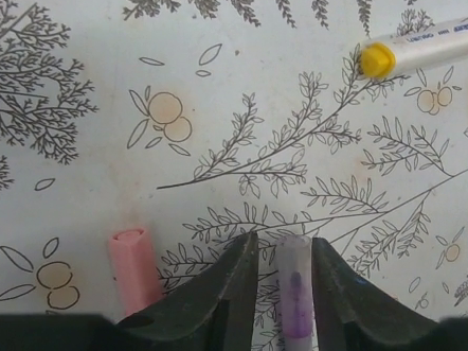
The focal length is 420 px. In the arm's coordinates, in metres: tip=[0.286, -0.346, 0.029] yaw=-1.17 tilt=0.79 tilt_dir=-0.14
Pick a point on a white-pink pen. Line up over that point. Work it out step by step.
White-pink pen: at (293, 249)
Spot straight below the gripper: (274, 239)
Gap right in the picture ≈ 0.009 m
Gap up in the picture ≈ -0.005 m
Picture right, in the arm's axes = (cos(yaw), sin(yaw)) = (cos(-1.17), sin(-1.17)) = (0.390, -0.921)
Picture up, in the arm's axes = (-sin(yaw), cos(yaw)) = (0.921, 0.390)
Move = gap right × picture right + gap up × picture up = 0.009 × (0.390, -0.921) + (-0.005) × (0.921, 0.390) = (-0.001, -0.010) m
Goal = tip + move = (0.286, -0.346) + (-0.001, -0.010) = (0.285, -0.356) m
Distance to move = √((-0.001)² + (-0.010)²) = 0.010 m
Already lined up (within 0.02 m)? 0.010 < 0.02, so yes
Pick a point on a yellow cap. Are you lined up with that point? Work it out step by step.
Yellow cap: at (378, 59)
Spot straight below the gripper: (274, 239)
Gap right in the picture ≈ 0.035 m
Gap up in the picture ≈ 0.065 m
Picture right, in the arm's axes = (cos(yaw), sin(yaw)) = (cos(-1.17), sin(-1.17)) = (0.390, -0.921)
Picture up, in the arm's axes = (-sin(yaw), cos(yaw)) = (0.921, 0.390)
Move = gap right × picture right + gap up × picture up = 0.035 × (0.390, -0.921) + 0.065 × (0.921, 0.390) = (0.074, -0.007) m
Goal = tip + move = (0.286, -0.346) + (0.074, -0.007) = (0.360, -0.353) m
Distance to move = √(0.074² + (-0.007)²) = 0.074 m
Lined up (within 0.02 m)? 0.074 ≥ 0.02, so no
